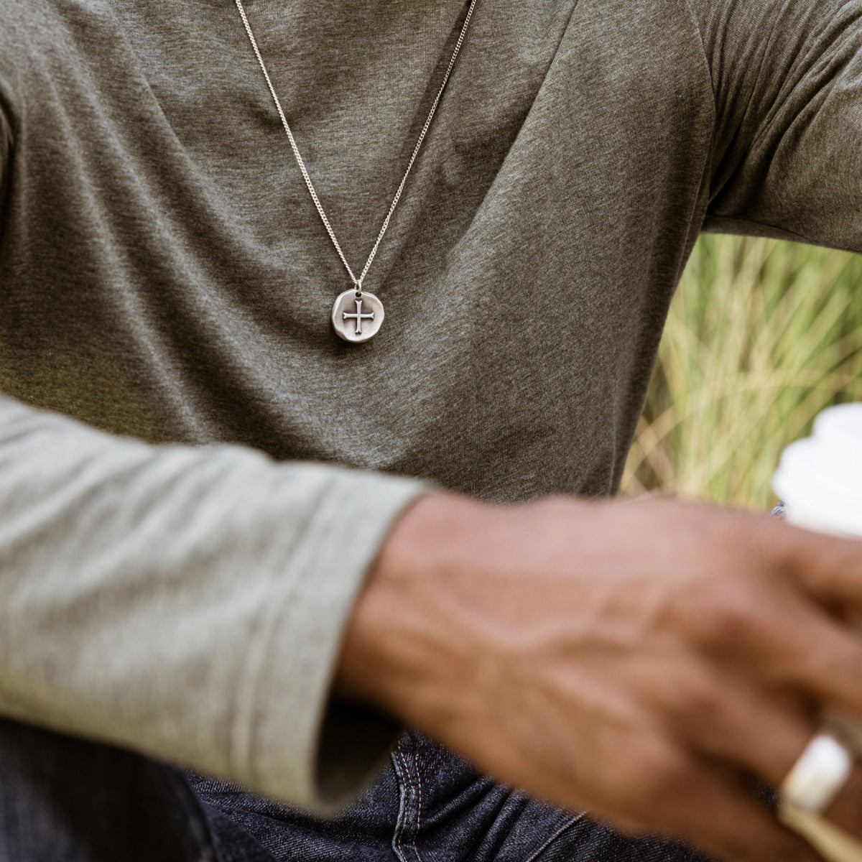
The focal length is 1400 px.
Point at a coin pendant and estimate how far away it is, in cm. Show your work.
Position in the image: (357, 315)
Edges: (352, 341), (362, 290)
Size in the image = √((362 - 352)² + (341 - 290)²) = 52 px
Physical size ≈ 2.0 cm
Distance = focal length × physical size / size in the image = 1400 × 2.0 / 52 = 53.8 cm
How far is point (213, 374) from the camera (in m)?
0.53
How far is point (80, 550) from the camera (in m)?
0.31
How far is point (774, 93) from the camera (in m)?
0.58
